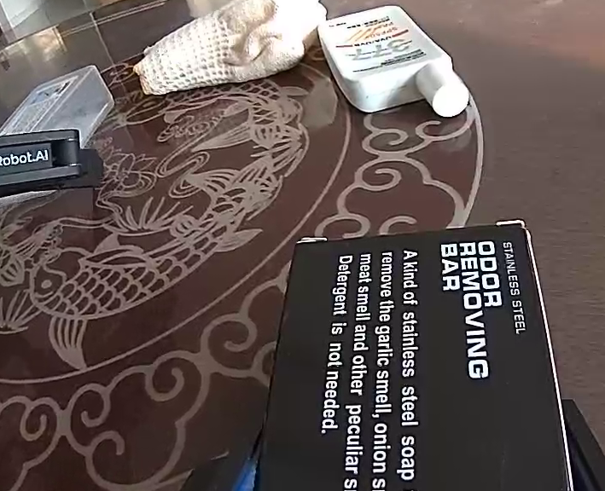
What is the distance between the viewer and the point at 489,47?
0.813 ft

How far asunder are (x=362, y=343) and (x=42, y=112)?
0.25m

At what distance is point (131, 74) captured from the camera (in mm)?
353

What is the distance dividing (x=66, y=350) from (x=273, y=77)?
7.02 inches

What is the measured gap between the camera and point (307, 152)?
8.66 inches

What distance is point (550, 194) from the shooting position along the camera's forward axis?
0.544 feet

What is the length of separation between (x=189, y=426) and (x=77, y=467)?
0.04 meters

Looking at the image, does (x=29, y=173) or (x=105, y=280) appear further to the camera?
(x=105, y=280)

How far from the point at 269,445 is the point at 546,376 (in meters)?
0.06

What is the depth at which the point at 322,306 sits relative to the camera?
112mm

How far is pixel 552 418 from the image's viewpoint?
8.4 centimetres

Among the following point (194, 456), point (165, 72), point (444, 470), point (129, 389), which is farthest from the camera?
point (165, 72)

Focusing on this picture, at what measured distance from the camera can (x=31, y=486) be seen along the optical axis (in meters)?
0.14

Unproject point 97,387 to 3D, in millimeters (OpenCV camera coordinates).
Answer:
(-71, 46, 165)

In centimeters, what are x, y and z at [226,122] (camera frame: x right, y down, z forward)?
(-4.0, -6.2, 25.9)

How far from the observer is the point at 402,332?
103 millimetres

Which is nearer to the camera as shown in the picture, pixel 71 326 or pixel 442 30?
pixel 71 326

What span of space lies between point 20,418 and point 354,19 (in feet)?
0.82

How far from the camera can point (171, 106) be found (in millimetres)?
292

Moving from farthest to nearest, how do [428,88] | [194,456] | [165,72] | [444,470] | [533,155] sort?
1. [165,72]
2. [428,88]
3. [533,155]
4. [194,456]
5. [444,470]

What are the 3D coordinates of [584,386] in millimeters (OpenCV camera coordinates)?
(71, 36, 117)

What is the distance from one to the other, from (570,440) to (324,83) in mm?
216

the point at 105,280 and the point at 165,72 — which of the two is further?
the point at 165,72
